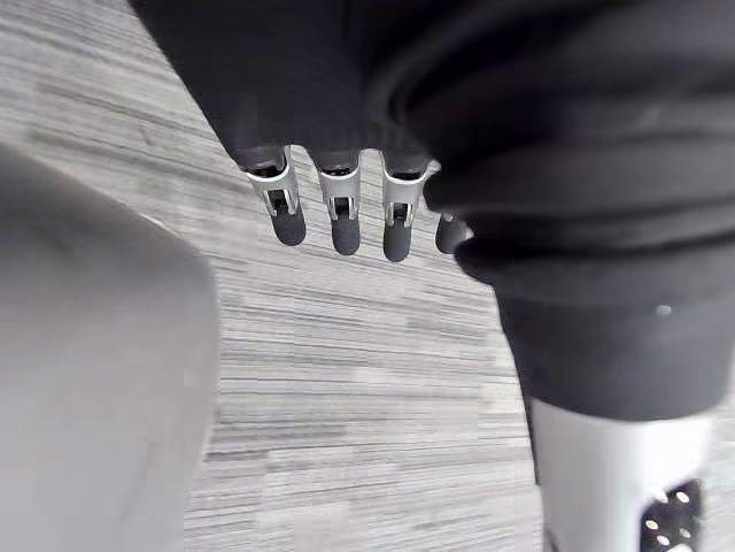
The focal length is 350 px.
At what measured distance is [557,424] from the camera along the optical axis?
0.245 feet

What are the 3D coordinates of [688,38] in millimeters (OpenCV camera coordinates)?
(38, -30, 42)

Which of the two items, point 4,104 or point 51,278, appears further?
point 4,104

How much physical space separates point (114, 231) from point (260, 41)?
0.10 meters

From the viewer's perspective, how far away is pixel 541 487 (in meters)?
0.08

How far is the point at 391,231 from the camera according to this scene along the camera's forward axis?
173 mm

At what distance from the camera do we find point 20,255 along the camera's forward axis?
0.344ft

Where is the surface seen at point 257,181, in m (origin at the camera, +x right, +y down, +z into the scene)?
(-0.044, -0.039, 0.130)

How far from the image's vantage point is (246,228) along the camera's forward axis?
0.56 meters

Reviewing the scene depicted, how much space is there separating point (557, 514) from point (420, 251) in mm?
651

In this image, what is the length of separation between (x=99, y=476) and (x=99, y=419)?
20 mm

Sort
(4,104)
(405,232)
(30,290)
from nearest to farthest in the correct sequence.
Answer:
(30,290) < (405,232) < (4,104)

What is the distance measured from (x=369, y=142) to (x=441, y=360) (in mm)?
698

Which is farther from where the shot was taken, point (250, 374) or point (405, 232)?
point (250, 374)

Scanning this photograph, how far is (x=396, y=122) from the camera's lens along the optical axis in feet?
0.25

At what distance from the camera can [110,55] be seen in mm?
475

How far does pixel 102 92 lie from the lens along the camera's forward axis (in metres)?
0.47

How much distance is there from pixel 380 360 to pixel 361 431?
137 mm

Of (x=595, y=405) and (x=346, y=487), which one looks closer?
(x=595, y=405)

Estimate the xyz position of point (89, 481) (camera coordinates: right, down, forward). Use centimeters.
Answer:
(-9.3, 6.2, 11.2)

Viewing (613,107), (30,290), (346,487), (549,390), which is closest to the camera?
(613,107)

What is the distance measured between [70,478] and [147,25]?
12.7cm

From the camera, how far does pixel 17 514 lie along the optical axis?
9.3 cm
